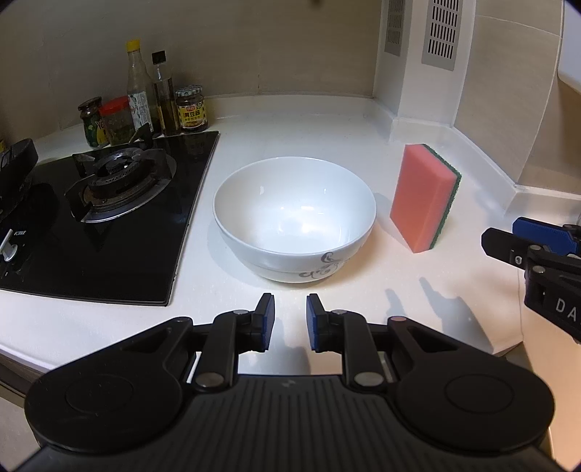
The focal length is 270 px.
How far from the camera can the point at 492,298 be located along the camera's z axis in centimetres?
23.8

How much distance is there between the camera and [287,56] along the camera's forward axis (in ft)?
1.647

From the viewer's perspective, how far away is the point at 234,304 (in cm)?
23.7

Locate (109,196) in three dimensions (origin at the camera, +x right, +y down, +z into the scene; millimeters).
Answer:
(-276, -62, 329)

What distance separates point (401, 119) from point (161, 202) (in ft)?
1.508

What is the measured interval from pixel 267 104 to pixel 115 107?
35.2cm

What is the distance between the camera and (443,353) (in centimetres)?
6.3

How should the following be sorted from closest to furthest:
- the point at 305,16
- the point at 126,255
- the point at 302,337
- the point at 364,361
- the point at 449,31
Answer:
the point at 364,361, the point at 302,337, the point at 126,255, the point at 449,31, the point at 305,16

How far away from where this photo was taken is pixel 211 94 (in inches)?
21.52

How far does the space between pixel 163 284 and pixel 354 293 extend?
188 mm

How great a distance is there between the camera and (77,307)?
0.702ft

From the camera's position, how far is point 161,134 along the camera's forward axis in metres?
0.515

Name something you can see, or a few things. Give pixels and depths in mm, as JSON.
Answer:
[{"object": "white bowl", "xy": [294, 218], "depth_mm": 312}, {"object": "pink sponge", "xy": [423, 196], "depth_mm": 253}, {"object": "black gas hob", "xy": [106, 210], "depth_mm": 318}]

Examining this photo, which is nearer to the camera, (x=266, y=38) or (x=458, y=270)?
(x=458, y=270)

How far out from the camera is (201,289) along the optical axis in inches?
9.74

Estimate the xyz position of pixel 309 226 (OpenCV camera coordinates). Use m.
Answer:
(0.016, -0.012, 0.306)

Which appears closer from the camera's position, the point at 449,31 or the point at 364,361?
the point at 364,361

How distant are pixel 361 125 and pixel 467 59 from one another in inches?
11.70
